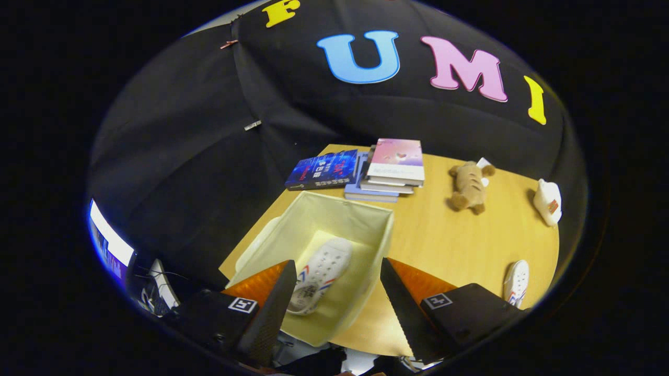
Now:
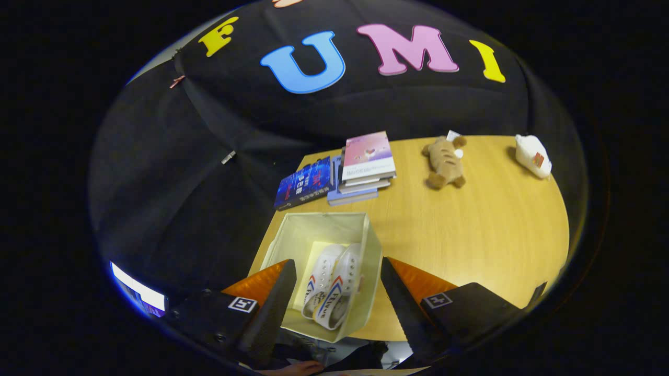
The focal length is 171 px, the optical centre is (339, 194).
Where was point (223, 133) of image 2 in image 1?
[256, 102]
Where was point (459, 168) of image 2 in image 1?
[482, 196]
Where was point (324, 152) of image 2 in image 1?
[351, 145]
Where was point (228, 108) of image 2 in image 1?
[269, 78]
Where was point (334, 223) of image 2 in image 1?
[352, 215]
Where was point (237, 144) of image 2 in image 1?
[265, 115]
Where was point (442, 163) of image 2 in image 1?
[468, 186]
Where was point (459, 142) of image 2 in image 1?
[488, 171]
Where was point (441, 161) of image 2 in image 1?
[467, 184]
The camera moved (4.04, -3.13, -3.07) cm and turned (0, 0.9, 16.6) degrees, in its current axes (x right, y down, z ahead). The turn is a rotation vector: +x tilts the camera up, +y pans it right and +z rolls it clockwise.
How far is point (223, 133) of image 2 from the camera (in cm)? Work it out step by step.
Match in image 1: (256, 102)
Lens distortion: too large to triangulate
Depth by eye: about 75.5 cm
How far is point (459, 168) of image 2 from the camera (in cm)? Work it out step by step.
Match in image 1: (482, 196)
Lens distortion: too large to triangulate
Depth by eye: about 41.8 cm
